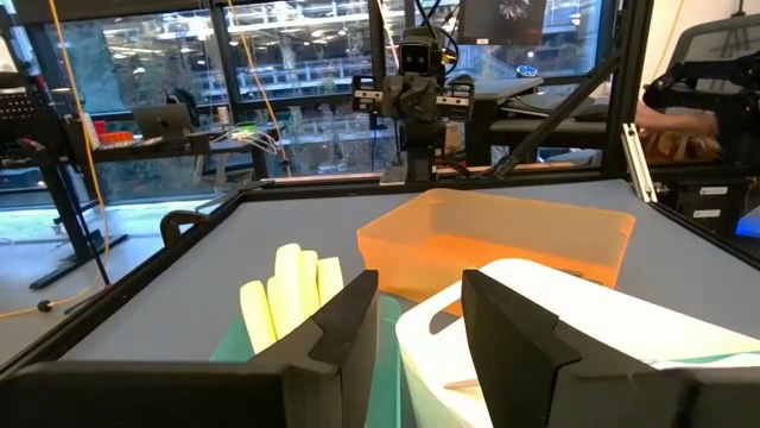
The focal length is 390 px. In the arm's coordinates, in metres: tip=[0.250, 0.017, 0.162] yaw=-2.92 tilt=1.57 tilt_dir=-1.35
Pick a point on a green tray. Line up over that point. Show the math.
Green tray: pixel (233, 351)
Going straight down, the gripper lands: below the image
Gap right in the image ≈ -0.126 m
Gap up in the image ≈ 0.129 m
Image right, in the arm's axes = (cos(yaw), sin(yaw)) = (cos(-2.92), sin(-2.92)) = (-0.976, -0.220)
Image up, in the arm's axes = (-sin(yaw), cos(yaw)) = (0.220, -0.976)
Move = gap right * image right + gap up * image up = -0.126 * (-0.976, -0.220) + 0.129 * (0.220, -0.976) = (0.151, -0.098) m
Goal = tip + move = (0.250, 0.017) + (0.151, -0.098) = (0.401, -0.081) m
Length of the move = sqrt(0.151^2 + (-0.098)^2) = 0.180 m
Lined up before moving (within 0.02 m)? 0.180 >= 0.02, so no
